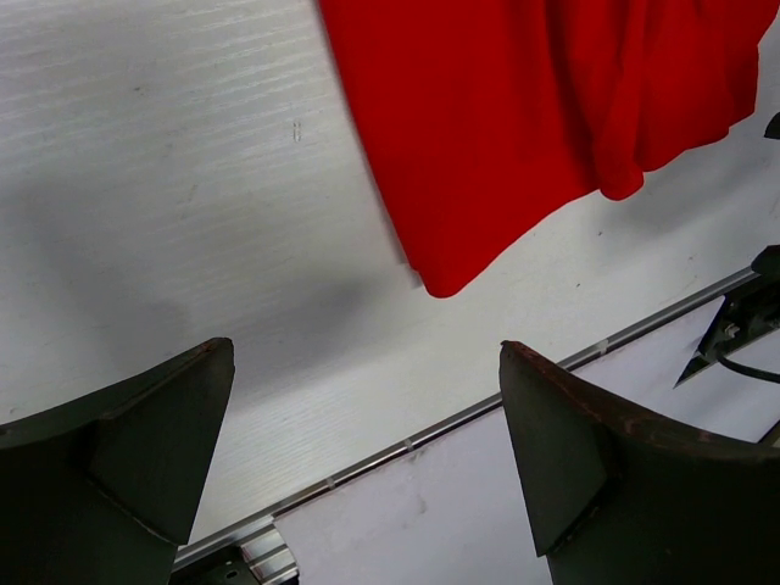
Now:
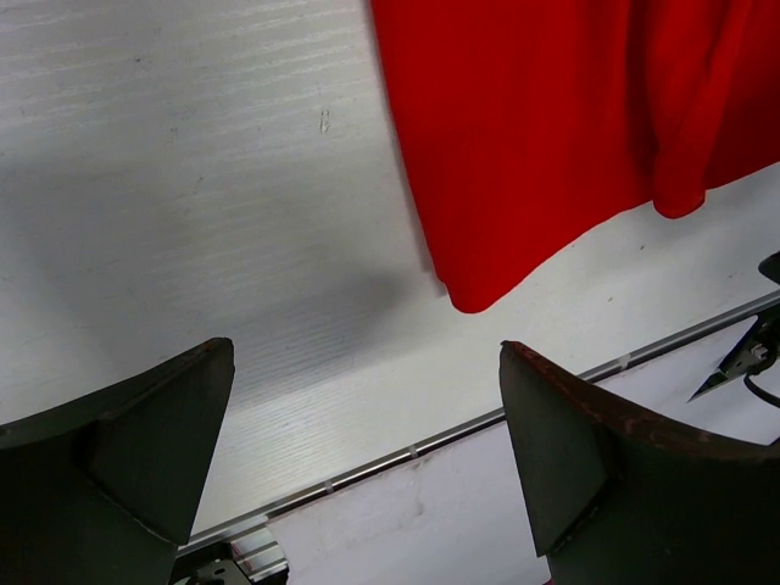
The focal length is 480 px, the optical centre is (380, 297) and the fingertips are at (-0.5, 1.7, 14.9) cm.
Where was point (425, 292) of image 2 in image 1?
[402, 283]
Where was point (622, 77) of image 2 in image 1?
[551, 79]
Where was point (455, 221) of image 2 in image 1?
[420, 214]
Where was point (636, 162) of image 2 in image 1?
[577, 153]
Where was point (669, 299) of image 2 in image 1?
[636, 282]
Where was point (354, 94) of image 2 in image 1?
[320, 107]
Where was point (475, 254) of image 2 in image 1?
[442, 243]
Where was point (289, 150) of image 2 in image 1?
[269, 158]
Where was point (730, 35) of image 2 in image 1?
[634, 38]
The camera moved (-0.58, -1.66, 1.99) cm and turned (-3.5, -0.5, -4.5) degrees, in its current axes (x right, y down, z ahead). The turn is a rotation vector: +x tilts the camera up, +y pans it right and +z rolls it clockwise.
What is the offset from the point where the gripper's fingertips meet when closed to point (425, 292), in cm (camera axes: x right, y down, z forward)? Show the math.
In image 1: (402, 283)
Lens distortion: small
Without the rotation = (402, 283) rotated by (3.5, 0.5, 4.5) degrees = (408, 256)
Parallax in y = 256 − 292 = -36 px
Pixels from centre = 256 − 297 = -41 px
Depth = (focal length × move down − pixels from centre × move ahead) / parallax = (480 × (-1.66) − (-41) × 1.99) / (-36) = (-796.8 − (-81.59)) / (-36) = -715.21 / (-36) = 19.9 cm
Right of the camera = (x − centre x) × depth / focal length = (425 − 380) × 19.9 / 480 = 1.9 cm
Down from the camera = (y − centre y) × depth / focal length = (292 − 297) × 19.9 / 480 = -0.2 cm
Offset = (right, down, depth) − fingertips = (1.9, -0.2, 19.9) − (-0.5, 1.7, 14.9) = (2.4, -1.9, 5.0) cm
Between the fingers? no
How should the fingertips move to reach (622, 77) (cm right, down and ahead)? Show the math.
In image 1: (551, 79)
Lens distortion: small
Without the rotation = (551, 79) rotated by (3.5, 0.5, 4.5) degrees = (579, 57)
Parallax in x = 579 − 622 = -43 px
Pixels from centre = 579 − 380 = 199 px
Depth = (focal length × move right − pixels from centre × move ahead) / parallax = (480 × (-0.58) − 199 × 1.99) / (-43) = (-278.4 − 396.01) / (-43) = -674.41 / (-43) = 15.7 cm
Right of the camera = (x − centre x) × depth / focal length = (622 − 380) × 15.7 / 480 = 7.9 cm
Down from the camera = (y − centre y) × depth / focal length = (77 − 297) × 15.7 / 480 = -7.2 cm
Offset = (right, down, depth) − fingertips = (7.9, -7.2, 15.7) − (-0.5, 1.7, 14.9) = (8.4, -8.9, 0.8) cm
Between the fingers? no
